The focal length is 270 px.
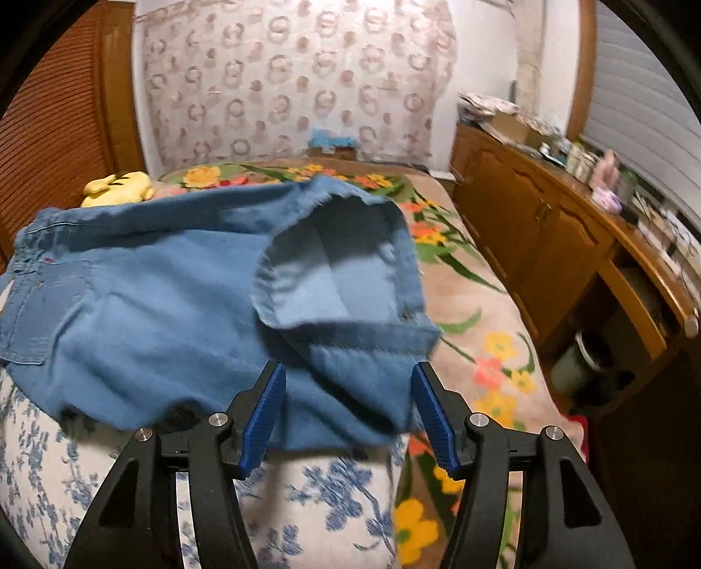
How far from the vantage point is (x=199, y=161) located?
5.675ft

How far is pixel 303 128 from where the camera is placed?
1.64 m

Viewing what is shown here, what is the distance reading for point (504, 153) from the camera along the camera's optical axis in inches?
44.91

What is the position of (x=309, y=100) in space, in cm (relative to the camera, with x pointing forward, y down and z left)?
(149.0, -132.3, 23.3)

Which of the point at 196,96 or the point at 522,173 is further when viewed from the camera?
the point at 196,96

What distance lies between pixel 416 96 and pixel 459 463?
202.1 centimetres

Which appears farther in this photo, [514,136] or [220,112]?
[220,112]

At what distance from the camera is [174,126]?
1.48 m

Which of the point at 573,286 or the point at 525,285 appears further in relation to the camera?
the point at 525,285

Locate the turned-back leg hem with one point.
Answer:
[341, 280]

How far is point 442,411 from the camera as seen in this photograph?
0.274 feet

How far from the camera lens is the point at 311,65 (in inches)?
51.48

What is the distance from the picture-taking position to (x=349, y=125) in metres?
1.63

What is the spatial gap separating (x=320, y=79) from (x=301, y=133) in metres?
0.42

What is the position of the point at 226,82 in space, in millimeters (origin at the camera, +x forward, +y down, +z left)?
(1318, -1468, 791)

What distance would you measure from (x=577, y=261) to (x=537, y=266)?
250 millimetres

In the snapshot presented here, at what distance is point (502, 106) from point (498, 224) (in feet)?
3.18

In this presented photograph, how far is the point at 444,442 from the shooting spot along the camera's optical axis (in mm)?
75
